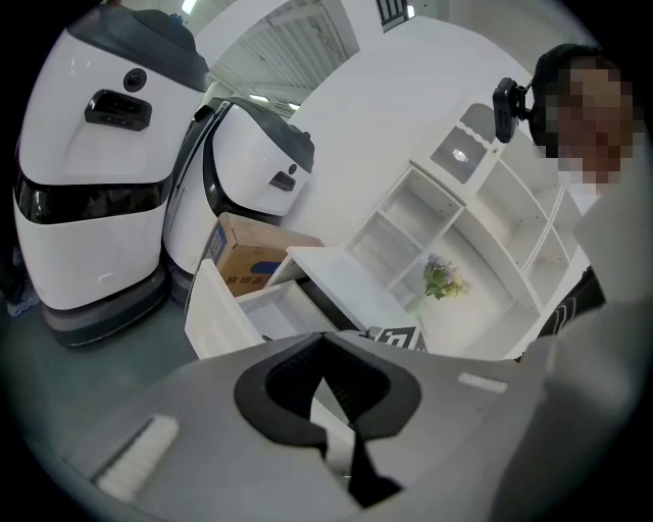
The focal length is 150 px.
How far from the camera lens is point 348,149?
89.2 centimetres

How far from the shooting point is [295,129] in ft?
1.762

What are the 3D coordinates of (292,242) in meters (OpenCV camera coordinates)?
(-0.130, -0.066, 0.630)

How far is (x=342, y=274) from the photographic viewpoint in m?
0.476

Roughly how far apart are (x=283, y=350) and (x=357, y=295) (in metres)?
0.383

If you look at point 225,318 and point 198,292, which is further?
point 198,292

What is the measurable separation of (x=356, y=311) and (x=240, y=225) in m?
0.411

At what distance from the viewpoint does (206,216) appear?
1.723 feet

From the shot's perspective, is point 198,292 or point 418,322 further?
point 418,322

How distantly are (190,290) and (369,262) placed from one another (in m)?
0.931

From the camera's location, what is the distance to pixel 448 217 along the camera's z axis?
0.561 meters

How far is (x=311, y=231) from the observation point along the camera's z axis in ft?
3.330

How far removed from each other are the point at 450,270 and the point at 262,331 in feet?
2.490

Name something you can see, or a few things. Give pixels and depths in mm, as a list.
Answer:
- drawer (219, 316): 170 mm

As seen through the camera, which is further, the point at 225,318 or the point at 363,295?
the point at 363,295

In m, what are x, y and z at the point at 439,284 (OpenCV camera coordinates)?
(0.521, 0.123, 0.594)

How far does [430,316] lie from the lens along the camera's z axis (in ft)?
2.454

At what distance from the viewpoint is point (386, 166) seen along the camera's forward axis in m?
0.807
